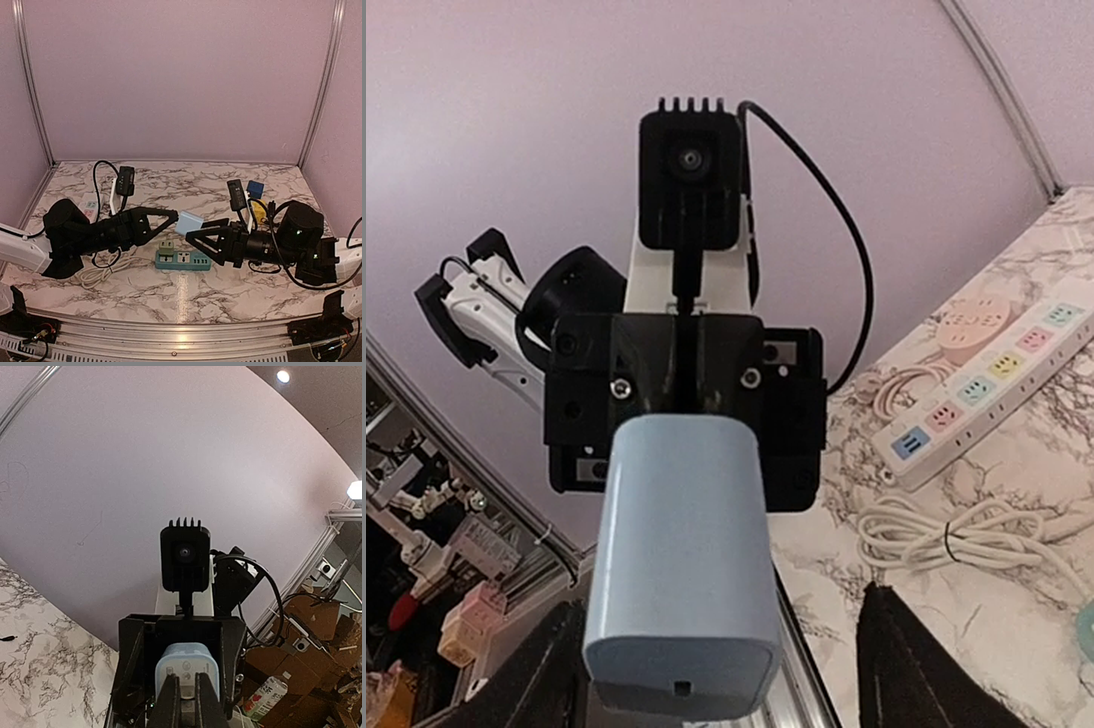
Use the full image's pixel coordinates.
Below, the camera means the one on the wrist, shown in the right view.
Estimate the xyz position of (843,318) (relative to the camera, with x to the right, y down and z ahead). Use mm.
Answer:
(169, -67, 770)

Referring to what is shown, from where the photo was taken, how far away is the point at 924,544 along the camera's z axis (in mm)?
382

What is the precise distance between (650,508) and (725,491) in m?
0.01

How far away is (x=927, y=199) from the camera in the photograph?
29.51 inches

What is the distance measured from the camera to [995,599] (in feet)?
1.07

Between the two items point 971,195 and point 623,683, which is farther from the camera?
point 971,195

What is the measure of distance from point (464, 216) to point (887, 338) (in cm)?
64.9

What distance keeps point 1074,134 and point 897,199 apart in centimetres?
32.2

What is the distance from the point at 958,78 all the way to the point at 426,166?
32.36 inches

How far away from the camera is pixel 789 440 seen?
7.22 inches

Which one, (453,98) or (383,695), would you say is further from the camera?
(383,695)

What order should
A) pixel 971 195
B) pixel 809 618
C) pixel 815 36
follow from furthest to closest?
pixel 971 195, pixel 815 36, pixel 809 618

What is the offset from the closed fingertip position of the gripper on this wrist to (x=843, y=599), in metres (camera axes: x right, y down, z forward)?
(0.103, 0.155, 0.328)

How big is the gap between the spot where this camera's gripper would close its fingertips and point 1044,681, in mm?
297

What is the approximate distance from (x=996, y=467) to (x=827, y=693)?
0.24 meters

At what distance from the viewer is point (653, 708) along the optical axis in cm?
7.6

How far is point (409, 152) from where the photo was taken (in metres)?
0.60

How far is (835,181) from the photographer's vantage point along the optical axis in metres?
0.72

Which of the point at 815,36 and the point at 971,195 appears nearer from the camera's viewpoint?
the point at 815,36

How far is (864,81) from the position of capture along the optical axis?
26.97 inches

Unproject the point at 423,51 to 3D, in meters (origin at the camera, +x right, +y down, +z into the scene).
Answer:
(-0.430, -0.442, 0.560)

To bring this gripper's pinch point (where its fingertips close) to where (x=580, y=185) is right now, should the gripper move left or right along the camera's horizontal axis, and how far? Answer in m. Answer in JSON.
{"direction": "left", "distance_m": 0.197}

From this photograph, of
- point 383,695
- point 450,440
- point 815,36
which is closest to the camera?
point 815,36

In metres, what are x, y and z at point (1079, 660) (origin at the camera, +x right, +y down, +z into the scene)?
(0.223, 0.186, 0.244)

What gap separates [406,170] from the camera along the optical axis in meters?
0.60

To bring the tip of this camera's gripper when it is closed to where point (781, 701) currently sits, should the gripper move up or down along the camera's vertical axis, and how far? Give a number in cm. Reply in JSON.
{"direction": "down", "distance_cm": 22.5}

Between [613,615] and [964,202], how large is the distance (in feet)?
2.81
